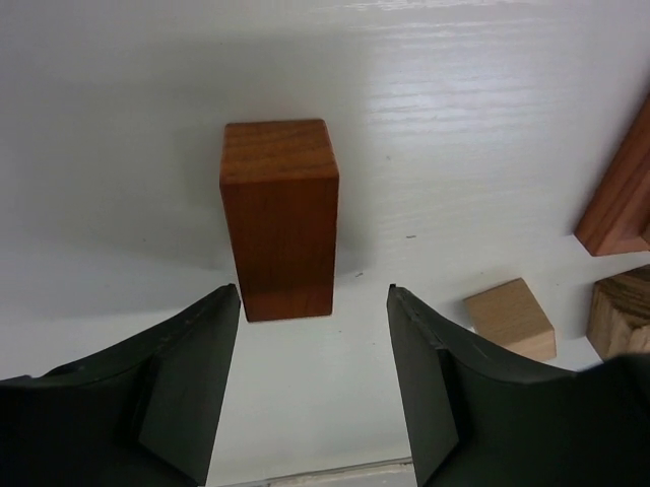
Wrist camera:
Input: Would telling the robot to swing its gripper leftward in the camera frame send it away from it or toward it, with respect to the small tan cube @ (509, 317)?
(A) toward it
(B) away from it
Output: (B)
Input: To widen the gap between the small tan cube @ (509, 317) and the reddish-brown block @ (278, 164) by nudging only the reddish-brown block @ (278, 164), which side of the reddish-brown block @ (278, 164) do you touch, right or left, in the camera's view?
(A) right
(B) left
Output: (A)
